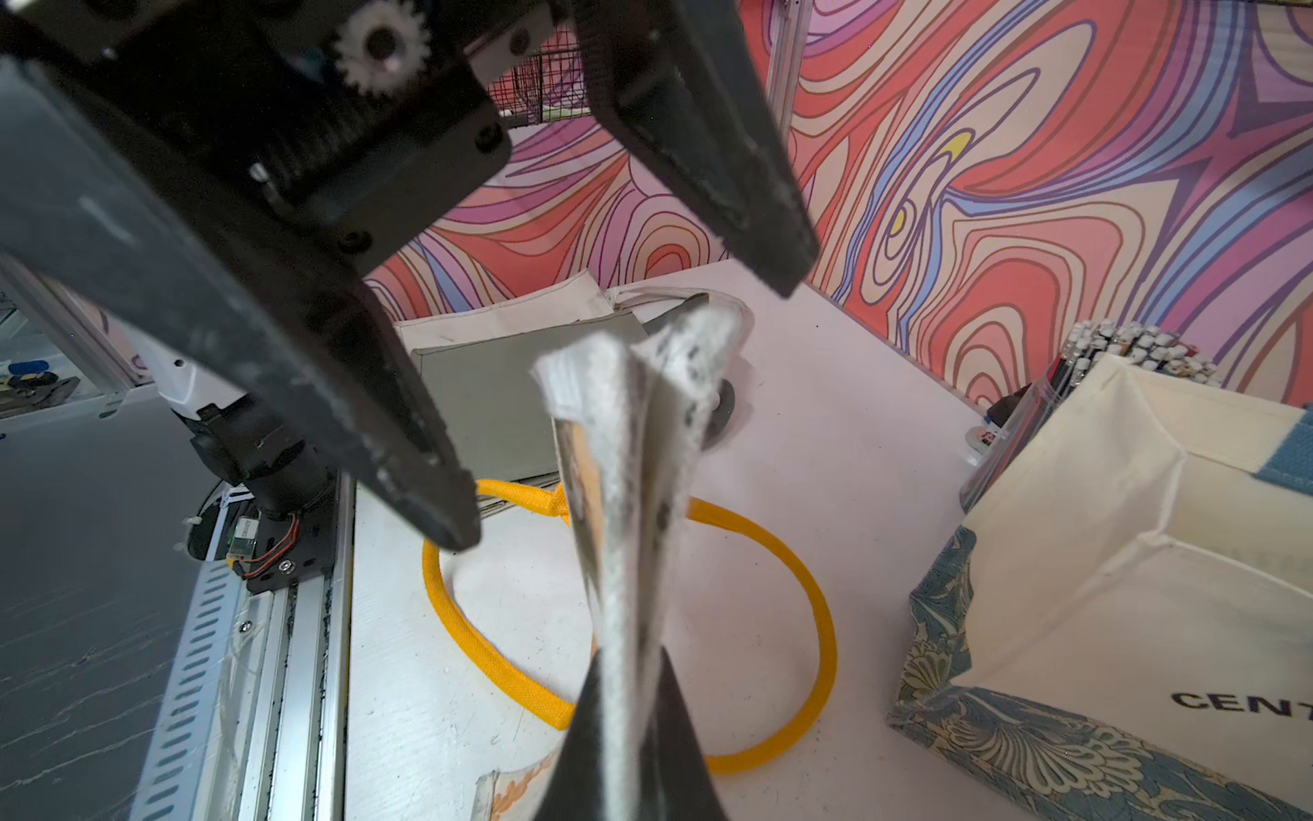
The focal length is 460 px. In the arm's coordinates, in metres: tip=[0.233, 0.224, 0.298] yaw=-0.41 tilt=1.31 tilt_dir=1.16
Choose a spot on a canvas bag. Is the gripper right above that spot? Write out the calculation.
Canvas bag: pixel (1110, 668)
Where the gripper would land: (638, 672)
Error right in the image ≈ 0.229 m
Error up in the image ≈ 0.054 m
Image right, in the arm's axes = (cos(yaw), sin(yaw)) = (cos(-0.41), sin(-0.41)) = (0.917, -0.399)
Image up, in the arm's axes = (-sin(yaw), cos(yaw)) = (0.399, 0.917)
Move = error right × image right + error up × image up = 0.229 × (0.917, -0.399) + 0.054 × (0.399, 0.917) = (0.232, -0.042) m
Goal = tip + move = (0.233, 0.224) + (0.232, -0.042) = (0.465, 0.182) m
Distance to move = √(0.232² + (-0.042)²) = 0.236 m
Lined up (within 0.02 m)? 0.236 ≥ 0.02, so no
